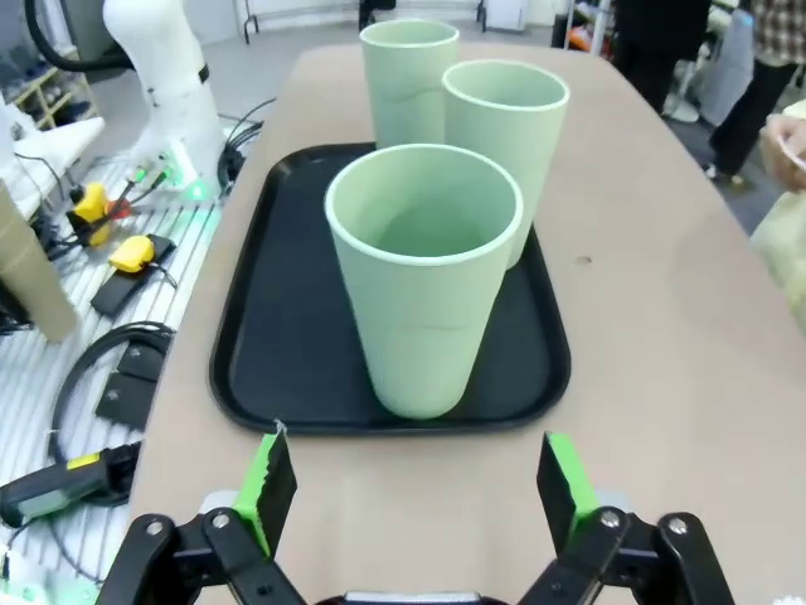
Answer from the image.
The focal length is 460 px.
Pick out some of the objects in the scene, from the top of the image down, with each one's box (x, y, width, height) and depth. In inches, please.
1. light green cup: [360, 19, 98, 128]; 13.0 in
2. light green cup: [442, 59, 127, 208]; 9.8 in
3. light green cup: [325, 144, 198, 274]; 10.3 in
4. black tray: [210, 144, 360, 291]; 13.2 in

